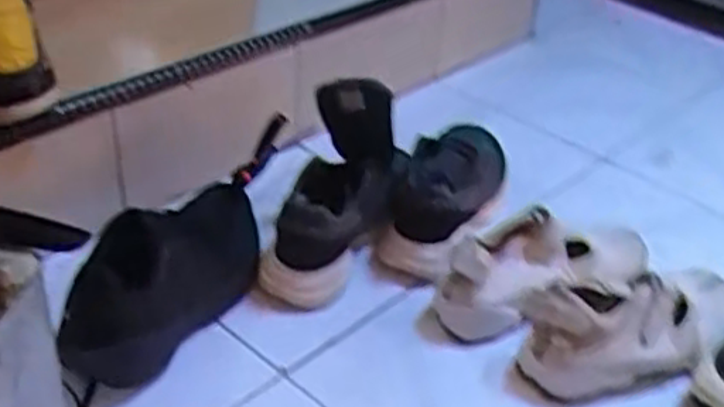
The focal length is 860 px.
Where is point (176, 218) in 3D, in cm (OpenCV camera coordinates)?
(-17.5, 1.4, 80.8)

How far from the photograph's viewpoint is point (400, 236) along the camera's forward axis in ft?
3.058

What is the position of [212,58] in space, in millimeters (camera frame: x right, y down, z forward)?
(-169, -164, 975)

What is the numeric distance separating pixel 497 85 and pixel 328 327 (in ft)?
2.186

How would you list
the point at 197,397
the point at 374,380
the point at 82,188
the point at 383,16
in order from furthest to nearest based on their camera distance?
the point at 383,16 > the point at 82,188 > the point at 374,380 > the point at 197,397

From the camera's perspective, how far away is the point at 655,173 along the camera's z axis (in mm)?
1182

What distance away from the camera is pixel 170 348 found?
79.9 centimetres

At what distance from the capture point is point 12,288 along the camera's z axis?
53.5cm

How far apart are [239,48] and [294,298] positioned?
12.05 inches

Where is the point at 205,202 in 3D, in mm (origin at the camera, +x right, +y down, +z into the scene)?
(-160, -1, 877)

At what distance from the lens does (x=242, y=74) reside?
99.2 centimetres

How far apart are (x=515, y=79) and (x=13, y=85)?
0.884 metres

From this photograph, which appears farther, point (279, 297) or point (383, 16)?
point (383, 16)

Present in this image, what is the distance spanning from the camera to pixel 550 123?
4.292 feet

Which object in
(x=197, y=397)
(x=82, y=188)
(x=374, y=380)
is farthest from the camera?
(x=82, y=188)

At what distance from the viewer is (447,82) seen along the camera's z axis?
4.565 ft

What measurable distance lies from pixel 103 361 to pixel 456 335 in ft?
1.137

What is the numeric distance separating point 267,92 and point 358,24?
0.186 m

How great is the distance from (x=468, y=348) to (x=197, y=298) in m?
0.274

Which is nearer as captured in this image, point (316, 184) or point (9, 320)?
point (9, 320)

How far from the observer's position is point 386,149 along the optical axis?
1013 mm

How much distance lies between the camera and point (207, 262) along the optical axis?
2.727 ft

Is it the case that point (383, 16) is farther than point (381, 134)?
Yes
